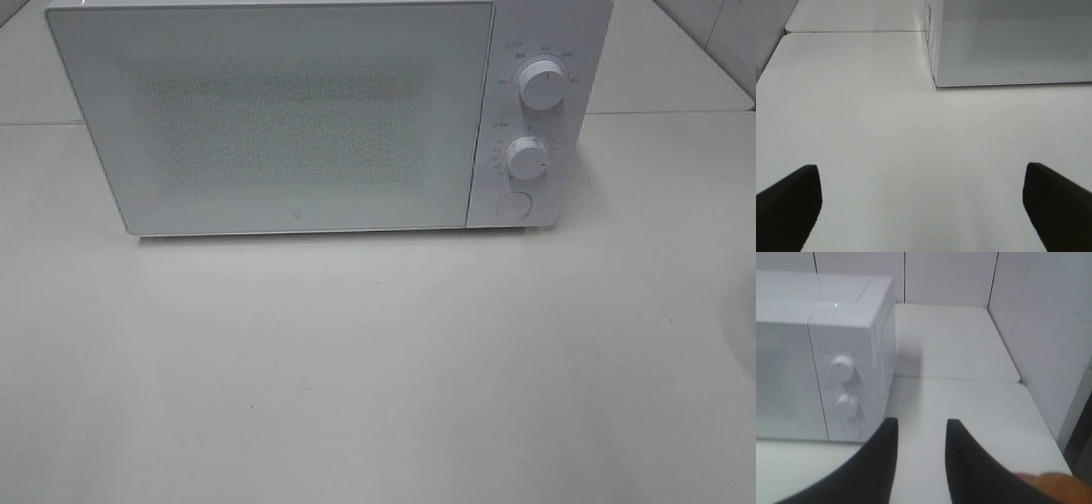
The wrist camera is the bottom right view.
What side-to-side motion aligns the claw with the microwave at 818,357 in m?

0.135 left

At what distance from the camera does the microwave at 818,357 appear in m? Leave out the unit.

0.351

